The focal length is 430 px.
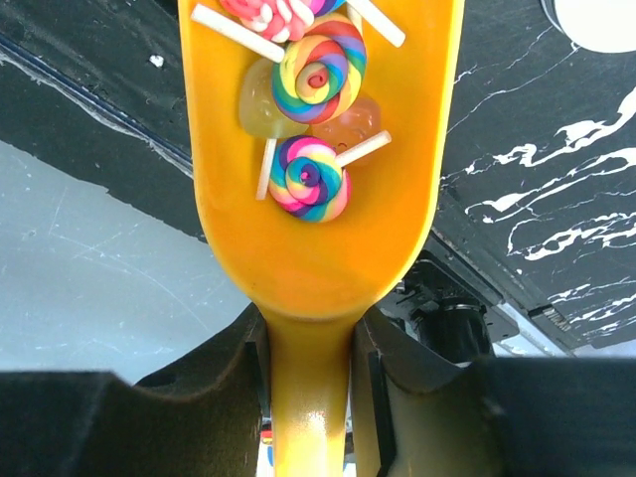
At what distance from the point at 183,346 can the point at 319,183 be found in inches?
14.82

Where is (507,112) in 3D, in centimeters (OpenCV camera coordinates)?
(9.9, -6.6, 22.5)

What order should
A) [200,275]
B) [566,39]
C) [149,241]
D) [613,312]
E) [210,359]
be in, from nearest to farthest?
[210,359] → [566,39] → [149,241] → [200,275] → [613,312]

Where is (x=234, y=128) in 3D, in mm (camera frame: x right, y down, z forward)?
(-22, -29, 113)

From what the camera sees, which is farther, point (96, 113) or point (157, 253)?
point (157, 253)

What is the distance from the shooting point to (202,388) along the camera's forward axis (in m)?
0.06

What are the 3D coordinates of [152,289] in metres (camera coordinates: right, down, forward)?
(-0.136, 0.042, 0.352)

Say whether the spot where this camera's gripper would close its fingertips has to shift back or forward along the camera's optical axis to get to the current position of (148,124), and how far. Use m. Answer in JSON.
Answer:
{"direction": "forward", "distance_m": 0.074}

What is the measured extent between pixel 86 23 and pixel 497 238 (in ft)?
0.93

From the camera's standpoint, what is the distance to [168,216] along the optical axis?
0.911 ft

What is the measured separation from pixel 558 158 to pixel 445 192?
6.7cm

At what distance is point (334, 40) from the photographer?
0.10m

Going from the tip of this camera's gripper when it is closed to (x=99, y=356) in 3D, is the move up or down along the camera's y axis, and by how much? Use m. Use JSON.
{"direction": "down", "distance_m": 0.106}

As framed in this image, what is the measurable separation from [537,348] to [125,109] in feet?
1.64

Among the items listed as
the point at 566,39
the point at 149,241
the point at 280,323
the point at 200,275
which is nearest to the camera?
the point at 280,323

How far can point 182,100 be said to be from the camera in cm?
21.4

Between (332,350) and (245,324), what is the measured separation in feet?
0.08

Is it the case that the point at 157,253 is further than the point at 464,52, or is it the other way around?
the point at 157,253

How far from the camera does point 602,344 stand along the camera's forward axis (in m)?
0.51

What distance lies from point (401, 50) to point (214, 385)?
0.281 ft

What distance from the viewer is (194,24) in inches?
3.66

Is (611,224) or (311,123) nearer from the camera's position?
(311,123)

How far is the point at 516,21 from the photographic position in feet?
0.61

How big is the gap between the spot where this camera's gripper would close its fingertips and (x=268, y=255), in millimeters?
37

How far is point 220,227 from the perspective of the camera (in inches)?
4.40

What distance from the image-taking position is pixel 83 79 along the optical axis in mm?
201

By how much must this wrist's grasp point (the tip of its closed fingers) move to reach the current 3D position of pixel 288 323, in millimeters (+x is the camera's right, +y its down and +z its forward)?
(-6, 1, -39)
